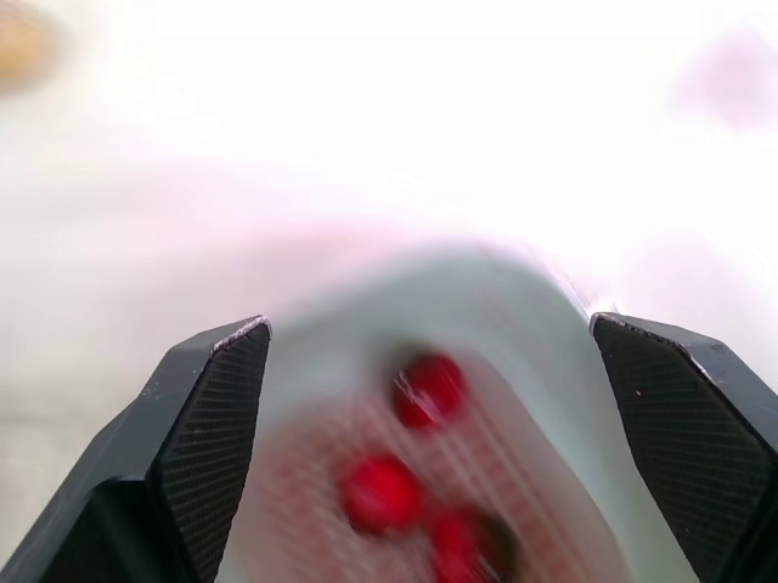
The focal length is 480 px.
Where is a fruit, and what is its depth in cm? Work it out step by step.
Position in the image: (379, 492)
Endpoints: (339, 493), (422, 493)
Apparent size = 422 − 339 = 83 px
Real size ≈ 3.1 cm
Depth = focal length × real size / apparent size = 480 × 3.1 / 83 = 17.9 cm
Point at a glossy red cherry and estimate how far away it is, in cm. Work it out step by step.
Position in the image: (474, 545)
Endpoints: (430, 544), (517, 544)
Apparent size = 517 − 430 = 87 px
Real size ≈ 3.0 cm
Depth = focal length × real size / apparent size = 480 × 3.0 / 87 = 16.6 cm
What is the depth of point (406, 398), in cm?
19.3
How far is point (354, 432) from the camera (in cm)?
18.8
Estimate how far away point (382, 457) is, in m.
0.18
